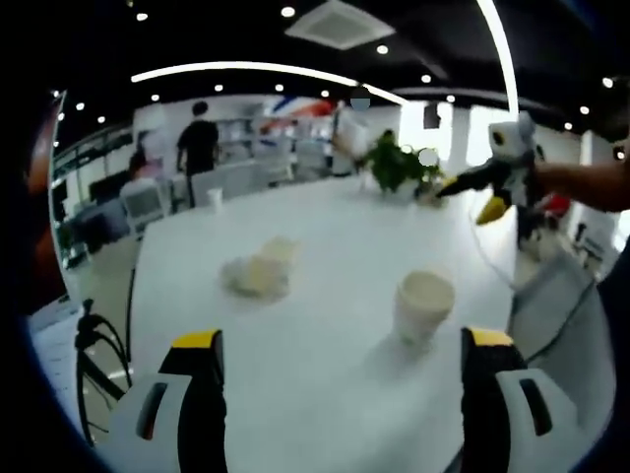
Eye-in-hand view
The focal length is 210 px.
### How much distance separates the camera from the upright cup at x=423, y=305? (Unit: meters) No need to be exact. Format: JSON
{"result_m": 0.20}

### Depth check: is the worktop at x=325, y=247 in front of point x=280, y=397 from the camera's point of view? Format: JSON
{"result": false}

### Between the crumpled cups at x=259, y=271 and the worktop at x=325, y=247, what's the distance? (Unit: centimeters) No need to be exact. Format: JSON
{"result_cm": 23}

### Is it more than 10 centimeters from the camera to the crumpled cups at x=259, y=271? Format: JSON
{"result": true}

